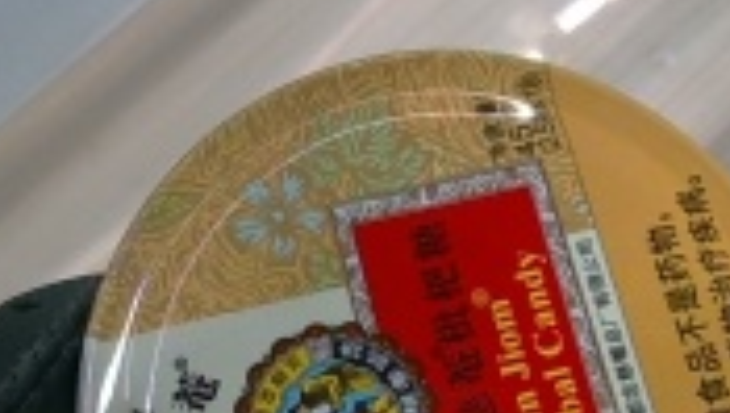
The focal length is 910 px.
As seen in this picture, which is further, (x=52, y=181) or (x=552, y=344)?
(x=52, y=181)

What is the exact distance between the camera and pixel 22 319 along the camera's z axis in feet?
0.280

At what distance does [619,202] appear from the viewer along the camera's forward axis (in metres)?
0.084

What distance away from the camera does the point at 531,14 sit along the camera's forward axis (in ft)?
0.909

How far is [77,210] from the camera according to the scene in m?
0.257

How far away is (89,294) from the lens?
0.295 feet

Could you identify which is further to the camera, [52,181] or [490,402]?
[52,181]

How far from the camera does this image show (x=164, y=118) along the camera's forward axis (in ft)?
0.876

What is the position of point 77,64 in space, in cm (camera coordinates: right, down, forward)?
(-8.6, -4.2, 27.5)

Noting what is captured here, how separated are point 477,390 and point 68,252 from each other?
197 mm

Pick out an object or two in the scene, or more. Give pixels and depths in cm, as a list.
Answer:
- round candy tin (456, 410): 7.8 cm

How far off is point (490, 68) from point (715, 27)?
0.212m

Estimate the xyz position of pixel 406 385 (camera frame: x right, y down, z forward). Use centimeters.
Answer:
(0.4, 1.6, 7.9)

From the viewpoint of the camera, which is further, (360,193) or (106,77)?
(106,77)

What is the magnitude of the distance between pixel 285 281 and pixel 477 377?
0.019 m

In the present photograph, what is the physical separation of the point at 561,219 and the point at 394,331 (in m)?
0.019

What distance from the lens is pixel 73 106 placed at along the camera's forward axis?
269mm

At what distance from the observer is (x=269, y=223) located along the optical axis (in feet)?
0.271
